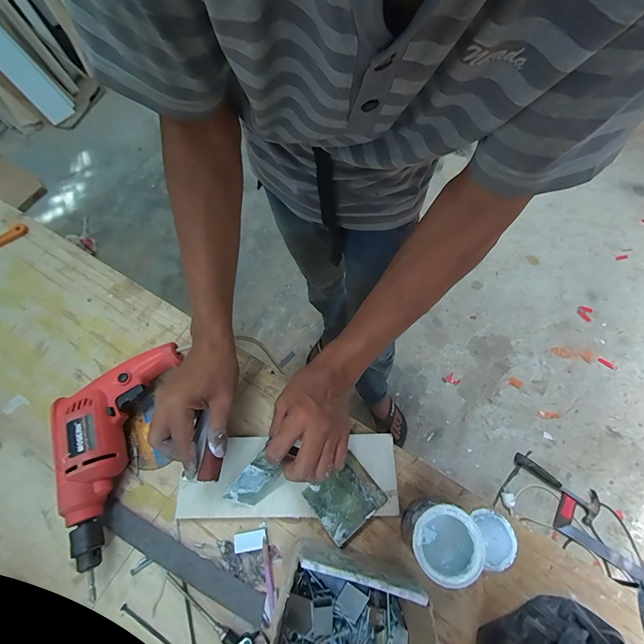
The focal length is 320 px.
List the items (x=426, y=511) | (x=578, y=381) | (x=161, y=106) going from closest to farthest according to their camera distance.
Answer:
(x=161, y=106) → (x=426, y=511) → (x=578, y=381)

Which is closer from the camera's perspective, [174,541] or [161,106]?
[161,106]

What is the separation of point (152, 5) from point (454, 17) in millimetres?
190

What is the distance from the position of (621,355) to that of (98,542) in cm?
161.7

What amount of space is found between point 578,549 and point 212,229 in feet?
4.636

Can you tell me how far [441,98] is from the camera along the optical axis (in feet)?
0.821

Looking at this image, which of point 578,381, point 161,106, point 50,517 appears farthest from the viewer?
point 578,381

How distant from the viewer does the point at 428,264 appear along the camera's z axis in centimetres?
33.8

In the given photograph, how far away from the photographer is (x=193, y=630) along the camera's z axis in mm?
371

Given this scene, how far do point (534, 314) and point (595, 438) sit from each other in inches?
18.95

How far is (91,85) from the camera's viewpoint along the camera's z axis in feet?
6.464

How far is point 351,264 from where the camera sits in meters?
0.627

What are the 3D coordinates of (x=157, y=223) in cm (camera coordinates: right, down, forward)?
(-79.7, -47.6, 157.7)

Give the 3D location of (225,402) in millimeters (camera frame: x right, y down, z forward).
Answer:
(-109, 91, 368)

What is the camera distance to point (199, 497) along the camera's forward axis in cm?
41.3

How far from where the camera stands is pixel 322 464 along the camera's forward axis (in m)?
0.330

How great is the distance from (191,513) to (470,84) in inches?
20.51

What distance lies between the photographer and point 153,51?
0.242m

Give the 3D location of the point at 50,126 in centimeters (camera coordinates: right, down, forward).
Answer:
(-160.3, -115.3, 191.6)

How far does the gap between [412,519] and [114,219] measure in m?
1.806

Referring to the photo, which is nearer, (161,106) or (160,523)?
(161,106)

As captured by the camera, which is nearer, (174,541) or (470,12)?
(470,12)

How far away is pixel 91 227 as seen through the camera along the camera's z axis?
1.569 meters
